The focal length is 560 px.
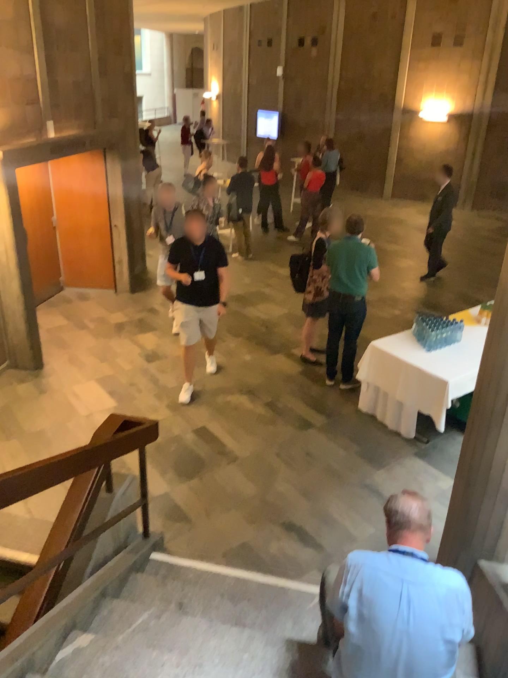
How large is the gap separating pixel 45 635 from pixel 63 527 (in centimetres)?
47

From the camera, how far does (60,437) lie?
469cm

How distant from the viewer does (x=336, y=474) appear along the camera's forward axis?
467 centimetres

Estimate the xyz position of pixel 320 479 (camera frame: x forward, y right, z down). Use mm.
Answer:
(4590, 547, 1201)

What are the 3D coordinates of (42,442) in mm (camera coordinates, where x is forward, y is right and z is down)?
(4602, -1719, 902)

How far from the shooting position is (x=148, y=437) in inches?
133

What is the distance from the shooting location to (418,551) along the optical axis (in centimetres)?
224

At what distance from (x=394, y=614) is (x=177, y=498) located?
256 cm

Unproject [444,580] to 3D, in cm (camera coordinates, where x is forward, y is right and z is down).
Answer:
(210, 71, 93)

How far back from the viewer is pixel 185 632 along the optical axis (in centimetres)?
280

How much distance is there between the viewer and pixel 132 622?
2.83 meters

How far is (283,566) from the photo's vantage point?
3.72 meters

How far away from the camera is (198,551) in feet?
12.6

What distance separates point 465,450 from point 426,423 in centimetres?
194

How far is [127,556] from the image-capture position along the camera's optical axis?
337cm

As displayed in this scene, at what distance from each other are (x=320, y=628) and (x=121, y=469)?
1924mm
